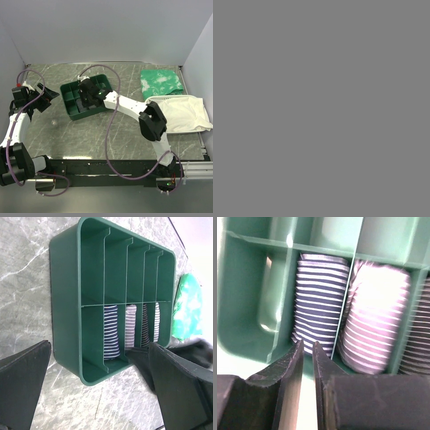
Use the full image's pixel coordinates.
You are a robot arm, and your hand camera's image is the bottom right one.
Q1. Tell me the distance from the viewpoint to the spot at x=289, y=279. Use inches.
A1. 6.9 in.

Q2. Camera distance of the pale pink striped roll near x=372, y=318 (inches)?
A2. 6.8 in.

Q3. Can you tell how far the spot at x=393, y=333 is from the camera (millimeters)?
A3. 175 mm.

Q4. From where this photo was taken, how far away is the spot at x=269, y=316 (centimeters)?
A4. 25.0 cm.

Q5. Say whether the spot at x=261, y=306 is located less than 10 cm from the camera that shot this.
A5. No.

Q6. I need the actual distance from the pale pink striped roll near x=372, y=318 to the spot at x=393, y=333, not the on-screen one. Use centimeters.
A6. 2.5 cm.

